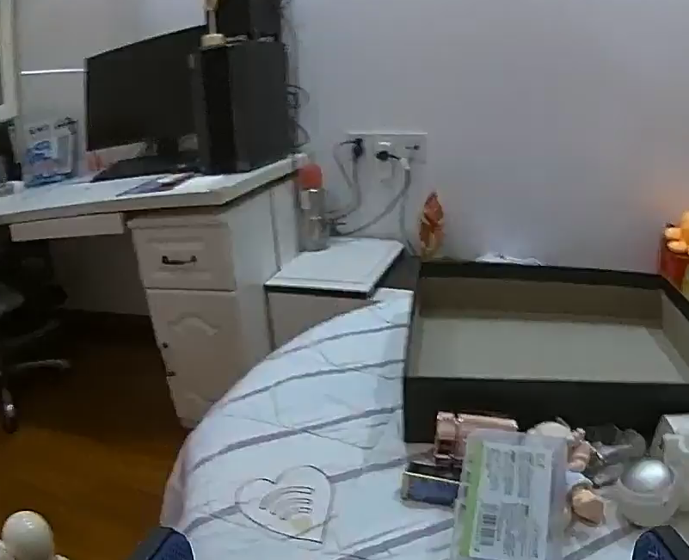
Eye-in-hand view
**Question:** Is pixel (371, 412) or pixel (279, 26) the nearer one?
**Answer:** Going with pixel (371, 412).

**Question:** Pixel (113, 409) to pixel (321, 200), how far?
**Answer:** My estimate is 0.97 m.

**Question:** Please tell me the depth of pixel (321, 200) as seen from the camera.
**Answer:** Around 1.60 m.

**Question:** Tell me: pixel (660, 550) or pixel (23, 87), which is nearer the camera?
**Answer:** It's pixel (660, 550).

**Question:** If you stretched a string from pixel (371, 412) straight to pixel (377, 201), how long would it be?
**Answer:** 1.31 m or so.

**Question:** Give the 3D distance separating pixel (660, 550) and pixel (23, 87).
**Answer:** 2.64 m

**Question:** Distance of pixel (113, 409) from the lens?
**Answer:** 1.65 m from the camera.

